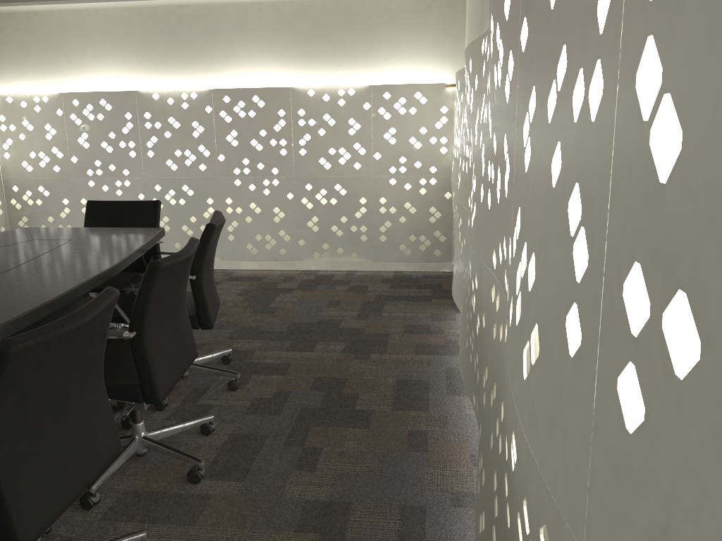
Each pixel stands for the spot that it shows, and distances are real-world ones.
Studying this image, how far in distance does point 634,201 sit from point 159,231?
2785 millimetres

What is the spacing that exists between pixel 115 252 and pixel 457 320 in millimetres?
1990

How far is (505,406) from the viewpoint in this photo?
1.13m

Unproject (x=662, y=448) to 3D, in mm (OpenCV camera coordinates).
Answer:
(185, 109, 383)

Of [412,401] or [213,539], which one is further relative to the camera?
[412,401]

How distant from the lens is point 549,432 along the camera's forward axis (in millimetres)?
654

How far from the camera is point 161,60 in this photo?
4.78 metres

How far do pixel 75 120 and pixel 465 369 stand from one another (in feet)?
12.6

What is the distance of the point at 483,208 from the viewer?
1.70m

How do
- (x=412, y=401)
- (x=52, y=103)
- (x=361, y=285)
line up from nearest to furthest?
1. (x=412, y=401)
2. (x=361, y=285)
3. (x=52, y=103)

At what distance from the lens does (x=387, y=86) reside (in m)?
4.48

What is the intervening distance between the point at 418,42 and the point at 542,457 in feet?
14.1

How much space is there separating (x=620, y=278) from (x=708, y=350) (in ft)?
0.48

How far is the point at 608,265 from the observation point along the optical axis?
0.48m

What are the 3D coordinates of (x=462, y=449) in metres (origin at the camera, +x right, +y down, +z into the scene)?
(0.36, 0.64, 2.22)

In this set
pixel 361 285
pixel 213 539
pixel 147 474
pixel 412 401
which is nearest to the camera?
pixel 213 539

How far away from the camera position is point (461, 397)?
2.64 metres

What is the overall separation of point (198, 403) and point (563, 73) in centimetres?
210

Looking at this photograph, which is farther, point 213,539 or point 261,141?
point 261,141

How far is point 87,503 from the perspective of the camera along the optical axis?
6.21 ft

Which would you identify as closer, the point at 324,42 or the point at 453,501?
the point at 453,501

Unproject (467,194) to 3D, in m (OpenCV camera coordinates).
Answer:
(0.47, -0.33, 2.74)

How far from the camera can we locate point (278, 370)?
2.97m
